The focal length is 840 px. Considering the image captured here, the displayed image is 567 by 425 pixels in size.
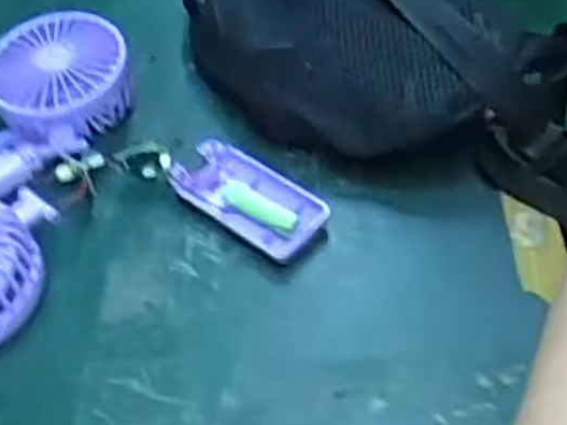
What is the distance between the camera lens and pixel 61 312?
46.3 cm

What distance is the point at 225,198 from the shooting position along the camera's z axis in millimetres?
487

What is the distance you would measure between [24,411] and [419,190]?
24.8cm

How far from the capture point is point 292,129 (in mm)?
518

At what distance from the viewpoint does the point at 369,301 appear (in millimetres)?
457

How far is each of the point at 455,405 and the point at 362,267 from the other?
3.89 inches

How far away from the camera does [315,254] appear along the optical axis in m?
0.477

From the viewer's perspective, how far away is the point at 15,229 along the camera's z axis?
449 millimetres

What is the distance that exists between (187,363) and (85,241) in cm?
10.5

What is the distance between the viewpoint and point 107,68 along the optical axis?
52.3 centimetres

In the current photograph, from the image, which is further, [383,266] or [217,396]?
[383,266]

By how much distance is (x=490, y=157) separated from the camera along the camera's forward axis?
485 mm

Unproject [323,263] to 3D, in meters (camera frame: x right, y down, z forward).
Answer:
(0.023, 0.029, 0.475)

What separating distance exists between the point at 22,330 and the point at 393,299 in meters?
0.199

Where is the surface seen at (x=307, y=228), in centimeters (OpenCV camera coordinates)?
(1.3, 0.9, 46.9)

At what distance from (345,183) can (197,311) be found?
12.0 centimetres

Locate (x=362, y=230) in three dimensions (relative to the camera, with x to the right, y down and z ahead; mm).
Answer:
(46, 11, 489)

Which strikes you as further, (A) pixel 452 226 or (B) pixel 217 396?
(A) pixel 452 226

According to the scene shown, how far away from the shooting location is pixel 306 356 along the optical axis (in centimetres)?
43.6

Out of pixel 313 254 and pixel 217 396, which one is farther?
pixel 313 254

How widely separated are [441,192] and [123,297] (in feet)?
0.633
